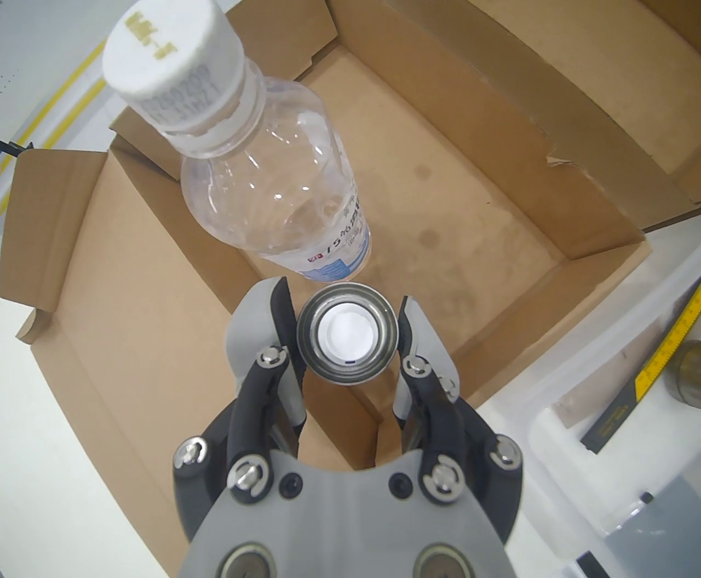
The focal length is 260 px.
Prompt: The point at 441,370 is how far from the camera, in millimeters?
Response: 95 mm

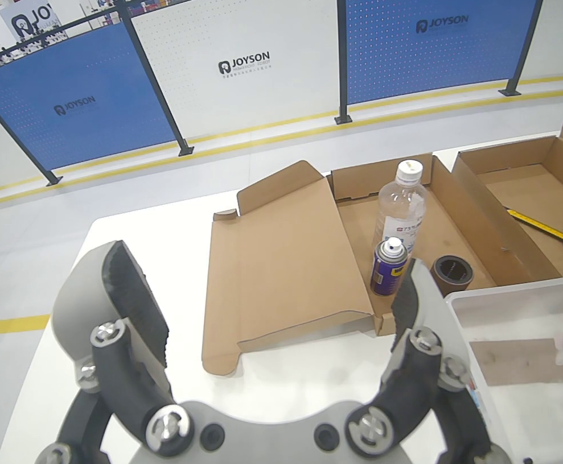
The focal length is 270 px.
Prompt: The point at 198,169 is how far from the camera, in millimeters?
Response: 2313 mm

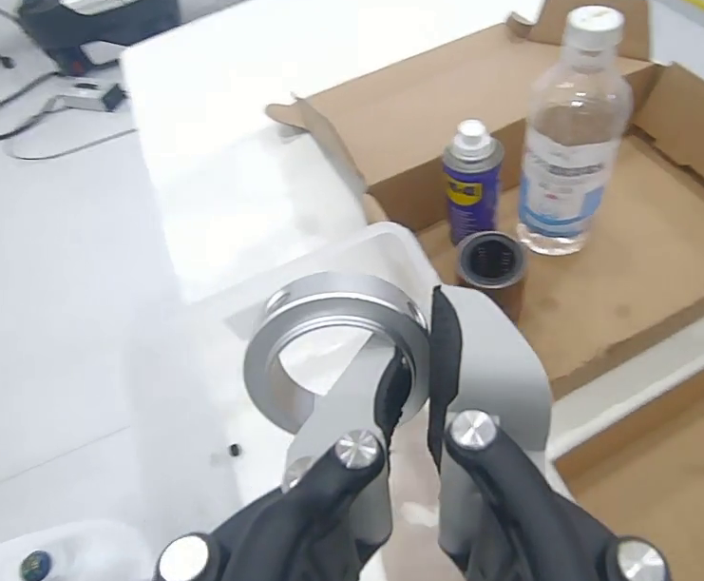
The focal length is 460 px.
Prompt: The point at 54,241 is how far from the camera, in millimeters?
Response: 1753 mm

